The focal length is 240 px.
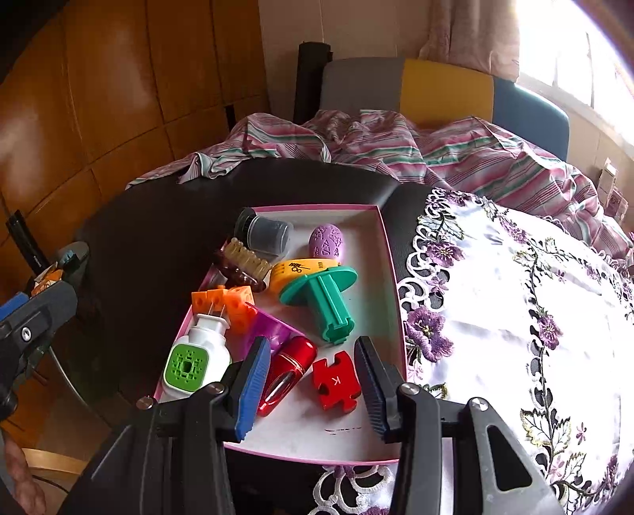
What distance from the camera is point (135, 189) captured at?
638mm

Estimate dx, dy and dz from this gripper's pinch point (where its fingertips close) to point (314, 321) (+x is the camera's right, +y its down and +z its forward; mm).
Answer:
(2, 6, 99)

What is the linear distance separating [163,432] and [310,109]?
129.5 centimetres

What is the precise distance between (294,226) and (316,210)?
4.0cm

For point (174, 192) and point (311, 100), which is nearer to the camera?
point (174, 192)

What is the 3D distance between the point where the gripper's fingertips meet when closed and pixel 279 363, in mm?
59

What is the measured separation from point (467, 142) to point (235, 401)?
82.3 cm

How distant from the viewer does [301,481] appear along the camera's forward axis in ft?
0.43

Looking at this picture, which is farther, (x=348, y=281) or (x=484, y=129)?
(x=484, y=129)

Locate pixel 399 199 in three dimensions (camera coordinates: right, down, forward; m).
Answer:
(0.156, -0.136, 0.396)

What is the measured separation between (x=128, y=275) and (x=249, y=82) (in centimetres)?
135.6

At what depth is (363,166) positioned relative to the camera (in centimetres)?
56.2

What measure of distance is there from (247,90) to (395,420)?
157.0 cm

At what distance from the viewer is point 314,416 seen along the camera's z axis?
16.5cm

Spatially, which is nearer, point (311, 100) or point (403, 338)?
point (403, 338)

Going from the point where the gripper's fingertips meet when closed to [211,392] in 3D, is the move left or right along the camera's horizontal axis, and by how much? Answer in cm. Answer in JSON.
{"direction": "left", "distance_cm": 3.6}

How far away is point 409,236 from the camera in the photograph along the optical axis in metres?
0.32

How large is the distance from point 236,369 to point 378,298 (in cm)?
18.0

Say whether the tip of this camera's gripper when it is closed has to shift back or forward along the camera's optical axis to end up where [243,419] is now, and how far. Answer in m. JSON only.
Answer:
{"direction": "back", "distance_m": 0.060}

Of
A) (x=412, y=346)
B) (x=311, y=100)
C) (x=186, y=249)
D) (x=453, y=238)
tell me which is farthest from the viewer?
(x=311, y=100)

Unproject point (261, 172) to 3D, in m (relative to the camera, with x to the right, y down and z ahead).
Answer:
(-0.119, -0.248, 0.536)

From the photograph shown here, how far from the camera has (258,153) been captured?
0.61m

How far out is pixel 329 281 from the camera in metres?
0.22

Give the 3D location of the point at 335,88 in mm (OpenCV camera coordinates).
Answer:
(107, -845, 850)

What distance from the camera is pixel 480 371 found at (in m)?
0.18

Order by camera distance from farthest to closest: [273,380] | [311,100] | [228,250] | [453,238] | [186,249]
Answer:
[311,100], [186,249], [453,238], [228,250], [273,380]

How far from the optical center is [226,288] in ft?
0.76
